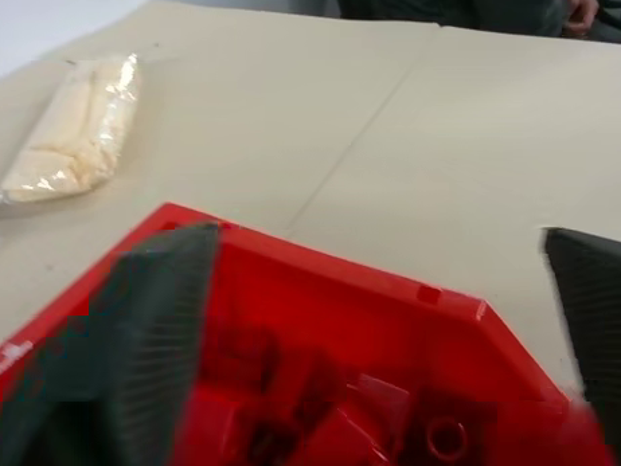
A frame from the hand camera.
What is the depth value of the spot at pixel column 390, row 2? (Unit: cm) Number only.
92.2
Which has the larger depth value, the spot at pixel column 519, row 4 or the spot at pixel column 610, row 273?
spot at pixel column 519, row 4
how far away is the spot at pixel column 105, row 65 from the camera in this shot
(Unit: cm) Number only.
48.3
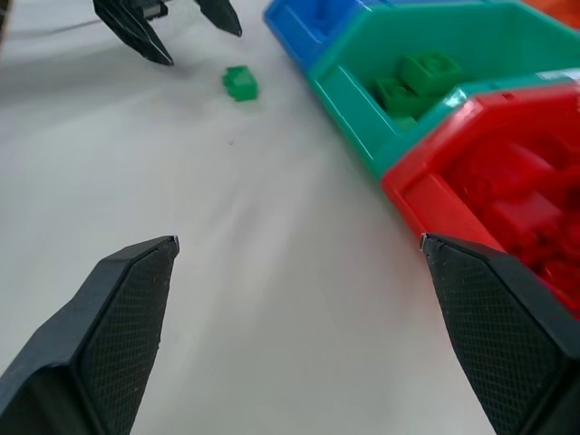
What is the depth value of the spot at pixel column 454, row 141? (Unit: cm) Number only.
19.6
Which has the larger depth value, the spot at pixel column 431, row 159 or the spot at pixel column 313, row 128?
spot at pixel column 313, row 128
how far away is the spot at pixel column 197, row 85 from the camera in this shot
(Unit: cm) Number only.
33.0
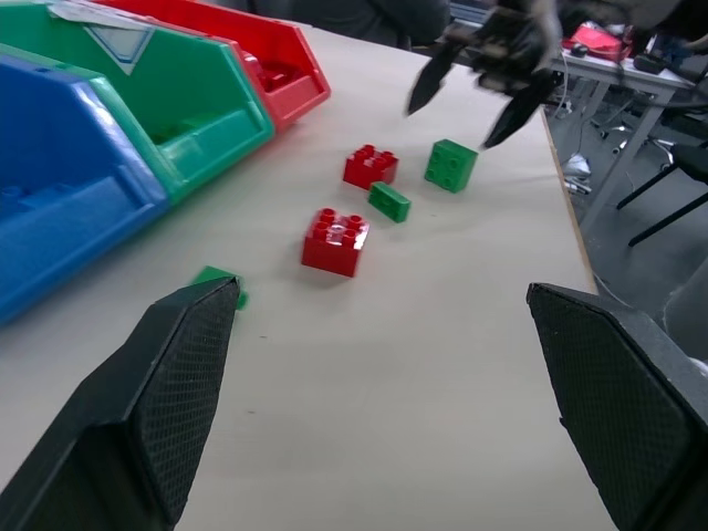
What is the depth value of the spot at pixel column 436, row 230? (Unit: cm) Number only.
29.3
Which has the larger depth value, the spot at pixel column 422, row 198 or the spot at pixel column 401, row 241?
spot at pixel column 422, row 198
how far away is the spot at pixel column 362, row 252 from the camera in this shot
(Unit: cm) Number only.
25.7
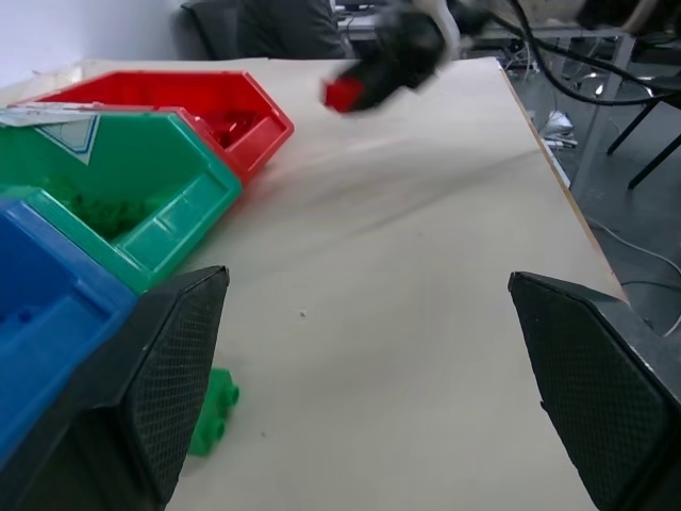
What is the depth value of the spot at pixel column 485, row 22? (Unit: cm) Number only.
30.8
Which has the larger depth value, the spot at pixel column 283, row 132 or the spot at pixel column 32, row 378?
spot at pixel column 283, row 132
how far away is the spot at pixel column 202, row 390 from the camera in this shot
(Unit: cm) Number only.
8.4
